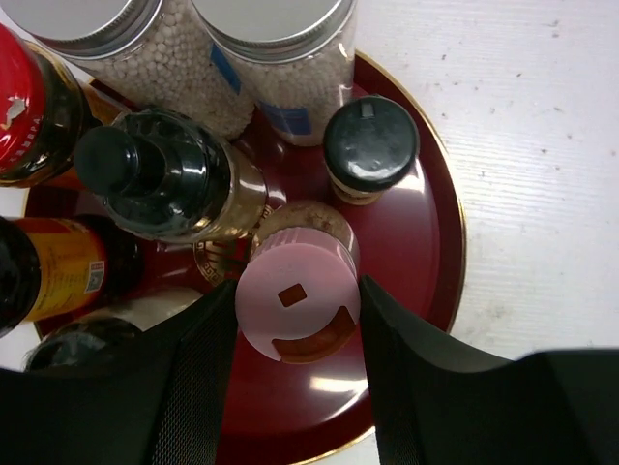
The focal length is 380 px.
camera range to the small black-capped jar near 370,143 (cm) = 16.0
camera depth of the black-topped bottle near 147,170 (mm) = 141
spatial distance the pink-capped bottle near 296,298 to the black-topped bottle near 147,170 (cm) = 7.3
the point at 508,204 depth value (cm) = 26.2
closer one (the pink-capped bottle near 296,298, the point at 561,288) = pink-capped bottle near 296,298
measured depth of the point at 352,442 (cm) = 24.7
